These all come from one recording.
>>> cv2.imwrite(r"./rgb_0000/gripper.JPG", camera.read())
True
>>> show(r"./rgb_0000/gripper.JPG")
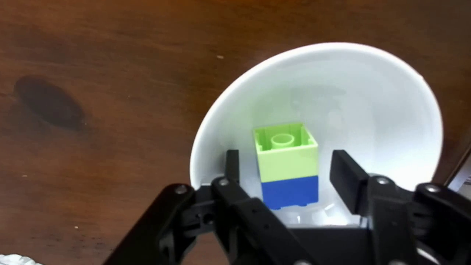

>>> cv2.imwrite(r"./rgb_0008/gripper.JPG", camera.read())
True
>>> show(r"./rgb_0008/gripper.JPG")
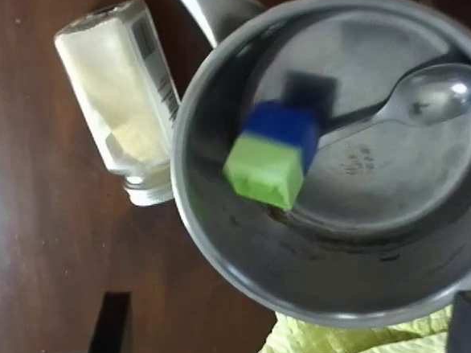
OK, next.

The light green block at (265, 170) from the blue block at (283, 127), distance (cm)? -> ~2.4 centimetres.
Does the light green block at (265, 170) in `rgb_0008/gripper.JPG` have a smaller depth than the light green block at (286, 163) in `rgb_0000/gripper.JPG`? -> No.
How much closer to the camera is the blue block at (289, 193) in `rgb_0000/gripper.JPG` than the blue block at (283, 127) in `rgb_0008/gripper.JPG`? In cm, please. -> 14.2 centimetres.
